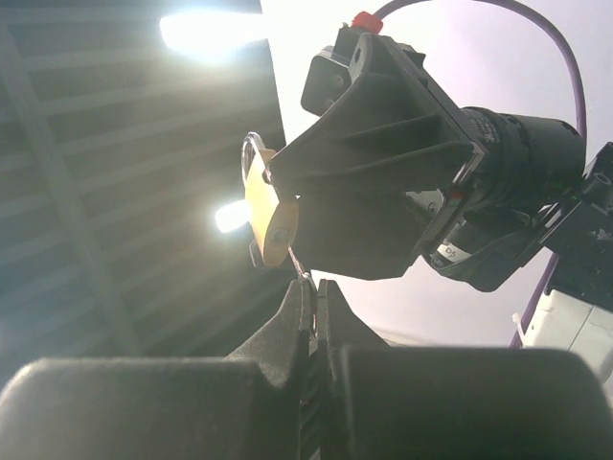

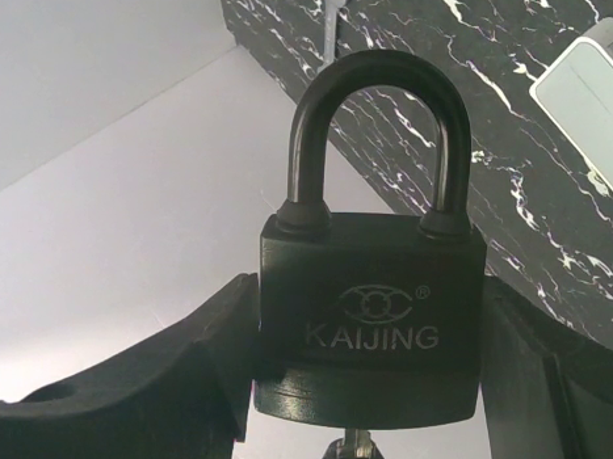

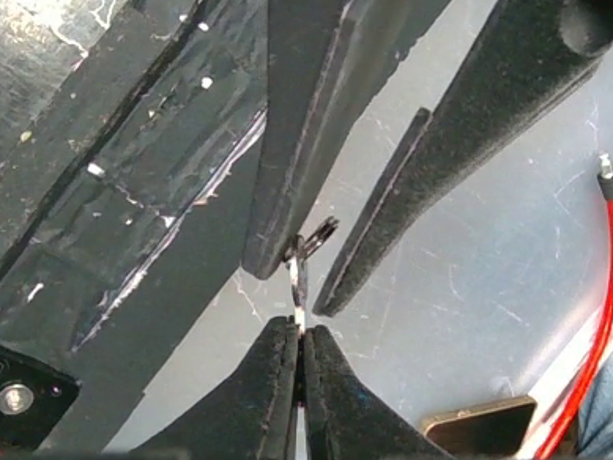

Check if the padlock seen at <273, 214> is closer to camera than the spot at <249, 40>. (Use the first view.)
yes
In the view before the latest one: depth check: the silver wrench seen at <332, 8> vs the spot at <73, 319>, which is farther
spot at <73, 319>
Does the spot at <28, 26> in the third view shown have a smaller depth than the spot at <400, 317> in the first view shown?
yes
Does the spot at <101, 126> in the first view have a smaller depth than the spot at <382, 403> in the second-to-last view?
no
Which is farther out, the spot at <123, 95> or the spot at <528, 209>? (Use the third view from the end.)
spot at <123, 95>
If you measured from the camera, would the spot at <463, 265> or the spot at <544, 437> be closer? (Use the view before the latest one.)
spot at <544, 437>
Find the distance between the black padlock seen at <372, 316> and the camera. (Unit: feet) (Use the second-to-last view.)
0.4
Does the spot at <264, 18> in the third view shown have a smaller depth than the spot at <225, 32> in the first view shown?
yes
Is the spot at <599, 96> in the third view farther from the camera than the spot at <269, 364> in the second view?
yes
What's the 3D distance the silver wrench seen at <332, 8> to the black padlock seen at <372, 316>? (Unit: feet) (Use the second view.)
1.5
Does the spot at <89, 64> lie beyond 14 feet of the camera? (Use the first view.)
no
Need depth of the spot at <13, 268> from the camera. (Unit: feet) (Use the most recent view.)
1.2
